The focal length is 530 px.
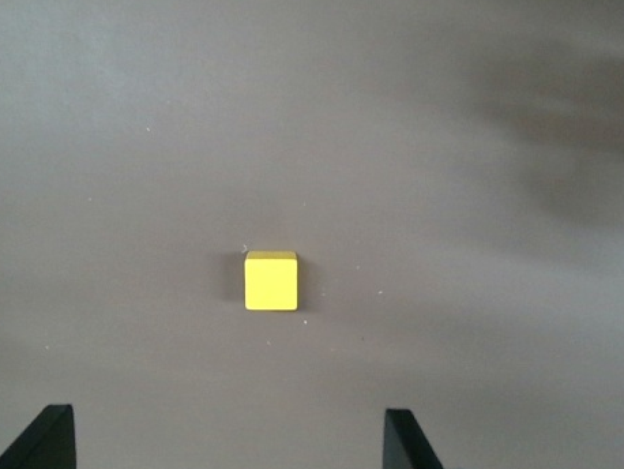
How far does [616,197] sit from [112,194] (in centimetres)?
51.2

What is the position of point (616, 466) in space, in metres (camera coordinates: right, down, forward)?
(0.325, 0.249, 0.591)

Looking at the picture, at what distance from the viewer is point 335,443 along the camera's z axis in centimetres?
57.7

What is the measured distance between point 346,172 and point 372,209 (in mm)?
46

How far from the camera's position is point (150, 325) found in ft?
1.811

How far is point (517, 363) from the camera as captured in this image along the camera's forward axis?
0.571 metres

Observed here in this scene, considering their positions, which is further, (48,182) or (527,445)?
(527,445)

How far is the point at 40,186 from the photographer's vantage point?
1.731 ft

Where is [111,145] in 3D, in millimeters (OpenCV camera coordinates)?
(-206, -92, 525)

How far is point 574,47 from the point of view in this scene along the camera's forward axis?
0.529 meters

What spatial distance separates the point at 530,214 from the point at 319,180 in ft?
0.709

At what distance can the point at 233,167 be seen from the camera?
1.747 feet

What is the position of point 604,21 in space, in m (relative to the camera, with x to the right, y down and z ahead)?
(0.281, -0.206, 0.527)

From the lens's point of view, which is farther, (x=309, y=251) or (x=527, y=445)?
(x=527, y=445)

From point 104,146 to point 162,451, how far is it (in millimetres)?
338

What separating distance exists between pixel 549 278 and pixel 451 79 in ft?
0.743

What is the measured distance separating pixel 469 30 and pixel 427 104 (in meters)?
0.080

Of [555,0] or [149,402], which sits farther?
[149,402]

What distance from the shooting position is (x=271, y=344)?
560 mm

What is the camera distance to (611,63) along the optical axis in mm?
532

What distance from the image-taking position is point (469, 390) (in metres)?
0.574
